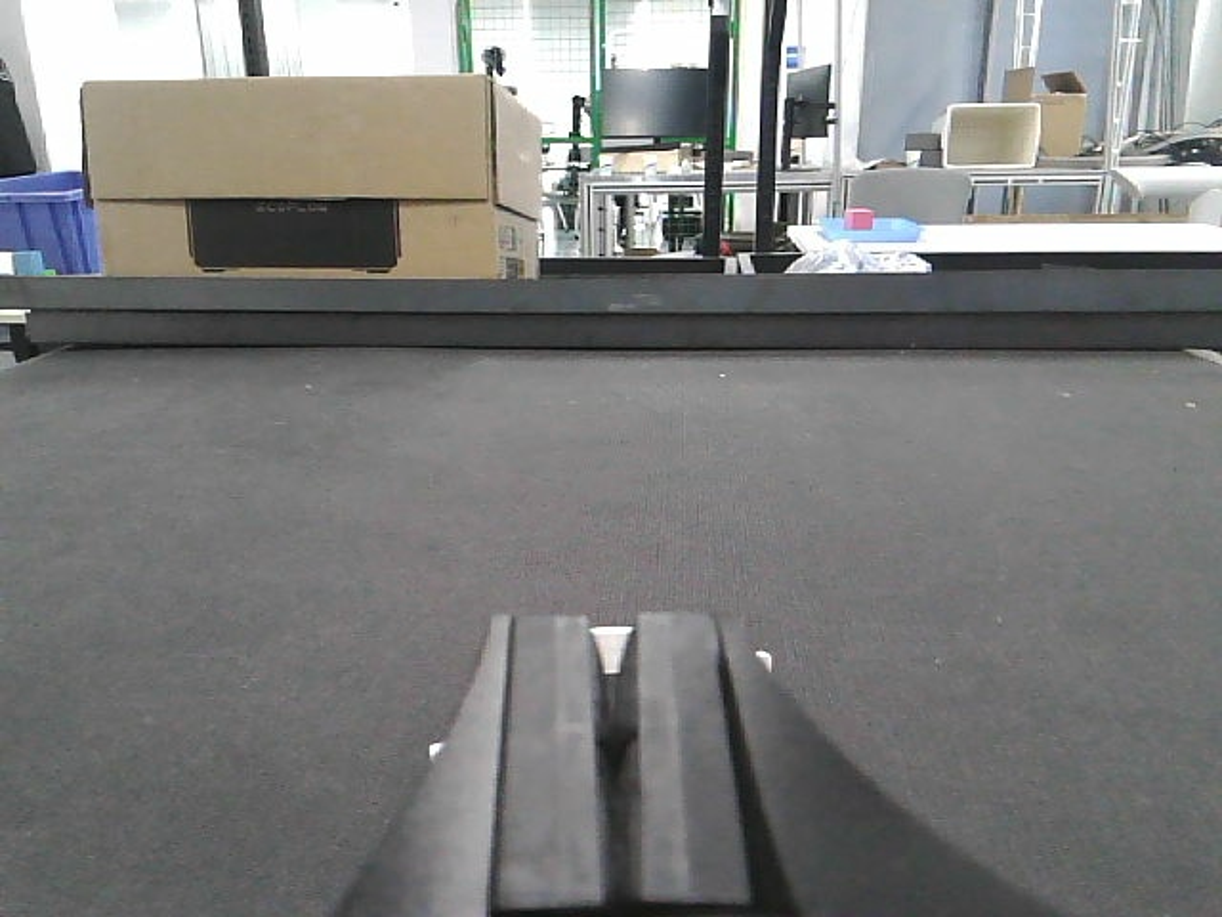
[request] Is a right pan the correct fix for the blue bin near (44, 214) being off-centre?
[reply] No.
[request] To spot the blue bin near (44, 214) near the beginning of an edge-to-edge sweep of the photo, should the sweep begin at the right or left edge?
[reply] Left.
